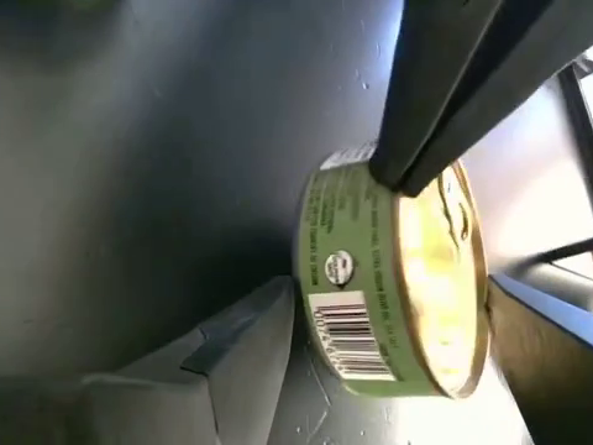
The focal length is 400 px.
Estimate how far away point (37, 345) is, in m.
0.099
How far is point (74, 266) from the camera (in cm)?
11.0
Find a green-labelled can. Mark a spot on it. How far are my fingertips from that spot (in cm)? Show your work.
Where the fingertips would meet: pixel (393, 292), depth: about 10.9 cm
Green-labelled can: pixel (392, 272), depth: about 9.5 cm
Forward = object depth - fingertip depth = 9.5 - 10.9 = -1.4 cm
Right of the fingertips: about -0.2 cm
Down from the fingertips: about -0.7 cm
Straight-line distance = sqrt(forward^2 + right^2 + down^2) = sqrt((-1.4)^2 + (-0.2)^2 + (-0.7)^2) = 1.6 cm
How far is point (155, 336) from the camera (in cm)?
11.8
